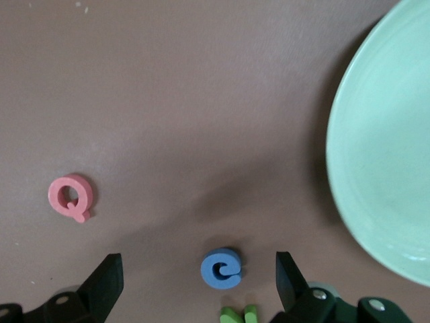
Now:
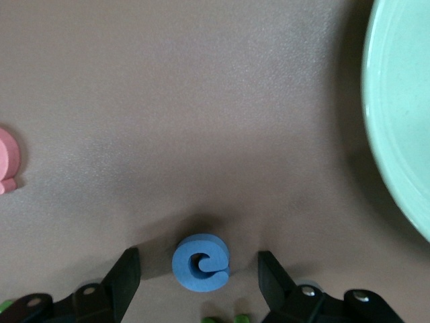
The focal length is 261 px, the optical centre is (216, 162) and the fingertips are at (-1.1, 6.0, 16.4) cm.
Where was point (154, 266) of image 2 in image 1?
[187, 271]
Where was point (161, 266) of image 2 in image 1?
[193, 271]
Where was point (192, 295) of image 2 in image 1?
[215, 291]
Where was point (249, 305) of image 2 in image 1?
[255, 298]
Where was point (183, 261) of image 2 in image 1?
[208, 267]
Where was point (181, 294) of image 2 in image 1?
[207, 290]
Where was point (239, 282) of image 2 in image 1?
[248, 282]
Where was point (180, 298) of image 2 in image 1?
[206, 293]
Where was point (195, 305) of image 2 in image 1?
[217, 298]
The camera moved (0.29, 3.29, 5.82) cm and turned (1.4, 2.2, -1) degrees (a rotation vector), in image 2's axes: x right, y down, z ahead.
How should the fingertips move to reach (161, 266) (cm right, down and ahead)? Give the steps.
In image 1: (193, 271)
Lens distortion: small
With the camera's turn undone = (193, 271) rotated by (-1.4, -2.2, 1) degrees = (181, 279)
Parallax in x = 181 - 161 = 20 px
Pixels from centre = 181 - 216 = -35 px
Depth = (focal length * move right - pixels from centre * move ahead) / parallax = (261 * 0.29 - (-35) * 5.82) / 20 = (75.69 - (-203.7)) / 20 = 279.39 / 20 = 14.0 cm
Right of the camera = (x - centre x) * depth / focal length = (161 - 216) * 14.0 / 261 = -3.0 cm
Down from the camera = (y - centre y) * depth / focal length = (266 - 162) * 14.0 / 261 = 5.6 cm
From the fingertips = (right, down, depth) - fingertips = (-3.0, 5.6, 14.0) - (-1.1, 6.0, 16.4) = (-1.9, -0.4, -2.4) cm
Is that point where the fingertips would close? yes
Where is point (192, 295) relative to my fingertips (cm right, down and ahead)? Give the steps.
In image 1: (215, 291)
Lens distortion: small, but the point shifts too little to triangulate reliably
Estimated depth: about 15.2 cm
Right of the camera = (x - centre x) * depth / focal length = (192 - 216) * 15.2 / 261 = -1.4 cm
Down from the camera = (y - centre y) * depth / focal length = (295 - 162) * 15.2 / 261 = 7.7 cm
From the fingertips = (right, down, depth) - fingertips = (-1.4, 7.7, 15.2) - (-1.1, 6.0, 16.4) = (-0.3, 1.7, -1.2) cm
Is that point where the fingertips would close? maybe
